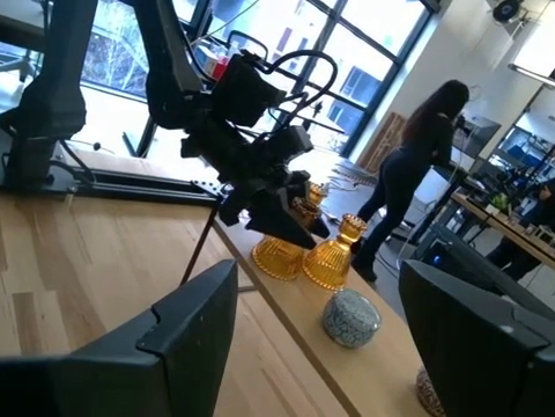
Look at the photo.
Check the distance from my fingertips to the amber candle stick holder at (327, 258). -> 15.7 inches.
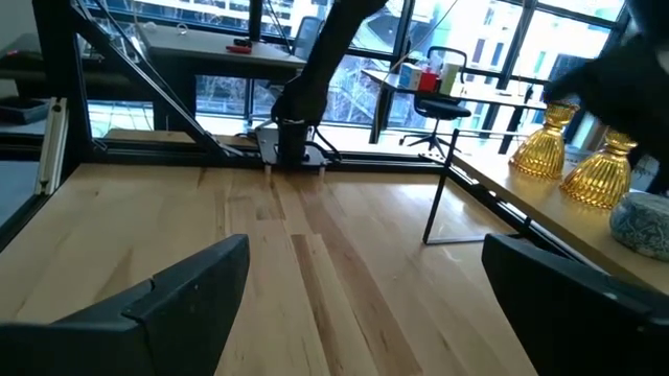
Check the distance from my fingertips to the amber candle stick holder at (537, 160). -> 16.4 inches.
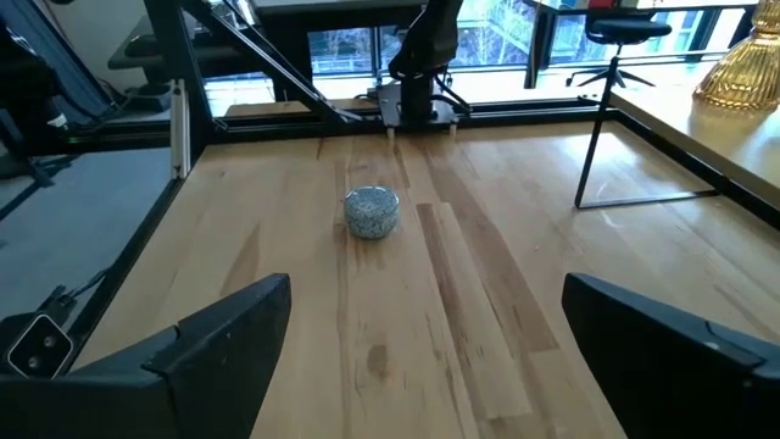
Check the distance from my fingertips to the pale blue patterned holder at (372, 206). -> 13.0 inches.
